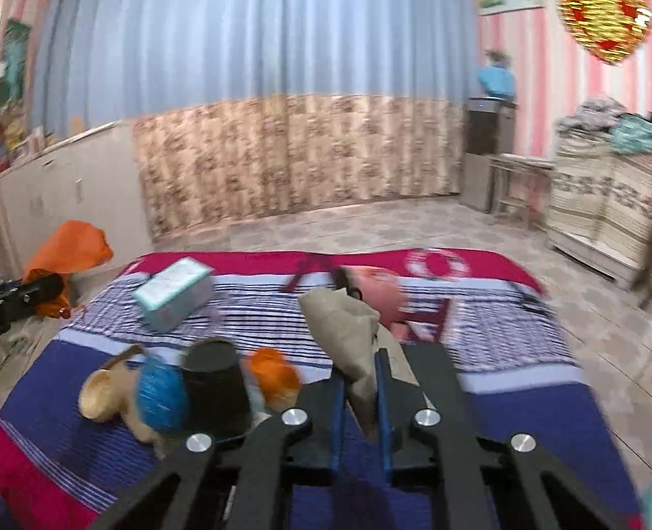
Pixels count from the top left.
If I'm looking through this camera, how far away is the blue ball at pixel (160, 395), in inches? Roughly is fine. 8in.
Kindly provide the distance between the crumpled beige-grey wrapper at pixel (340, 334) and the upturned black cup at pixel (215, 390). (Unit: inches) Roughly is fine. 6in.
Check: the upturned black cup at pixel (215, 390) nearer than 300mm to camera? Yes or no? Yes.
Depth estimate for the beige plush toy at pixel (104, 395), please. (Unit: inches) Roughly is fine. 10in.
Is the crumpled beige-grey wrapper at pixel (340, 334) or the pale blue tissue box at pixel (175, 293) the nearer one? The crumpled beige-grey wrapper.
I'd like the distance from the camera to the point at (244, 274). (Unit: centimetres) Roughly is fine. 48cm.
